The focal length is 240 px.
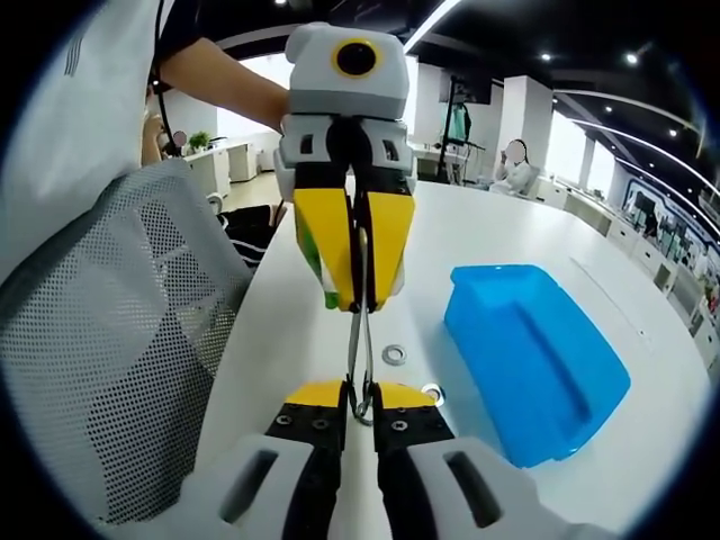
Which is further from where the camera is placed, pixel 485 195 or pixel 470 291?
pixel 485 195

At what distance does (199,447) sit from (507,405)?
199 mm

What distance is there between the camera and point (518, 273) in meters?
0.20

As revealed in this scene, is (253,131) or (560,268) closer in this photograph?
(560,268)

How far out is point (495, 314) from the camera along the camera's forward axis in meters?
0.21

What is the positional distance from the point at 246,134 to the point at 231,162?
0.80 metres

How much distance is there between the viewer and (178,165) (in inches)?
6.38

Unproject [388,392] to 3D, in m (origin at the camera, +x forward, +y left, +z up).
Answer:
(0.096, -0.012, -0.052)

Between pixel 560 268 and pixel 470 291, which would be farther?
pixel 560 268

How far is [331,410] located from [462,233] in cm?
37.4

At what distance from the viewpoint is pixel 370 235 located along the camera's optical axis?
91mm

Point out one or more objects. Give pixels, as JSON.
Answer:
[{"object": "tweezers", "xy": [360, 338]}]

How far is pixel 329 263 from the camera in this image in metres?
0.08

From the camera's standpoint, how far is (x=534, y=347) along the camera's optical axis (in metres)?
0.18

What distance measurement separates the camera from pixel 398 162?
0.375 feet

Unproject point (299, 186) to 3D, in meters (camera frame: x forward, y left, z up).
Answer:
(0.093, 0.026, 0.037)

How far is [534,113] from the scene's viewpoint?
2410mm

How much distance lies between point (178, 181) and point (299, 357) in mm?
201
